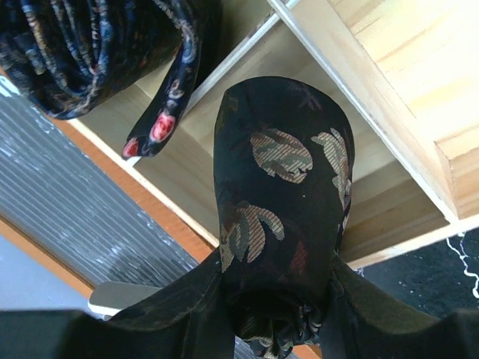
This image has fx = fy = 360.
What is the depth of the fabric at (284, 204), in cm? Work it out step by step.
Physical size ≈ 9.1 cm
Edge pixels: (284, 78), (284, 356)
Size in pixels = 356 - 78 = 278 px
Distance = focal length × physical size / size in pixels = 360 × 9.1 / 278 = 11.8 cm
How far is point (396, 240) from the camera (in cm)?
16.8
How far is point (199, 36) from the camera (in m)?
0.113
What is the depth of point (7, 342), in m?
0.032
